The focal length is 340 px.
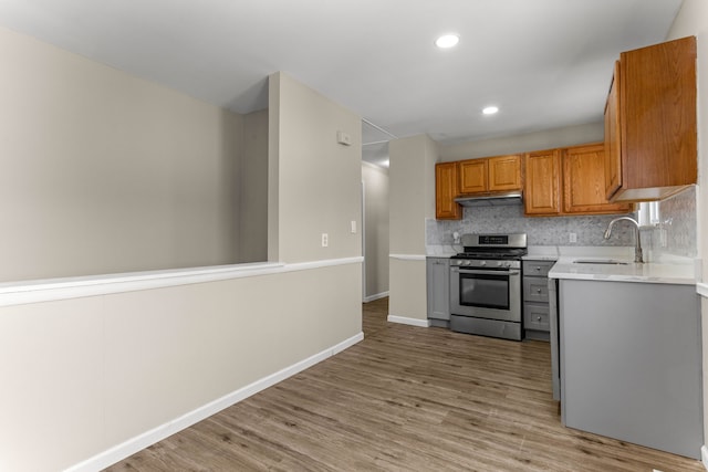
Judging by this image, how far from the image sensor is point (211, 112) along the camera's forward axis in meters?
3.49

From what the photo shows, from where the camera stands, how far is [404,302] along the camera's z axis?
4.69 meters

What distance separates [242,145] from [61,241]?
76.4 inches

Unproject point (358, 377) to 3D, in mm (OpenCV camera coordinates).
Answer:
(41, 1174, 2854)

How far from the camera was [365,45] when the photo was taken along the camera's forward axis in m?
2.43

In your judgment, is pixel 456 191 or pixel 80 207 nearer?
pixel 80 207

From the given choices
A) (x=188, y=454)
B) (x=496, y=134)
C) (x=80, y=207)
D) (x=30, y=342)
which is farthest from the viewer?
(x=496, y=134)

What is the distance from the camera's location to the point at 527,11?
2062 mm

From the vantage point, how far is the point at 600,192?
12.6 ft

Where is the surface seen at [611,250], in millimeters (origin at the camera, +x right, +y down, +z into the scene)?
(2989, 167, 4000)

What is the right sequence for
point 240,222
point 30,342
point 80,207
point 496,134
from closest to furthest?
point 30,342 < point 80,207 < point 240,222 < point 496,134

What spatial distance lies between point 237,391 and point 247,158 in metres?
2.39

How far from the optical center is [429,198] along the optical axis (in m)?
4.64

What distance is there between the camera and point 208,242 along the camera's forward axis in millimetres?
3443

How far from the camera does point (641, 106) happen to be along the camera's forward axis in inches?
75.7

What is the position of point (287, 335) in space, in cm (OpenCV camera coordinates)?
(-56, 84, 290)

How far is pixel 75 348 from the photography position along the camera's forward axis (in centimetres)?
167

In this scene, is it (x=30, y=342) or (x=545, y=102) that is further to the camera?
(x=545, y=102)

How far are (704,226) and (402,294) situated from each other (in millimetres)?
3265

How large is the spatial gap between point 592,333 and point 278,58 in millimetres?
2806

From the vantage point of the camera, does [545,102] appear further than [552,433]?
Yes

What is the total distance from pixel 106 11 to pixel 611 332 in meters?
3.47

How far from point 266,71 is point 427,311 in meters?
3.34
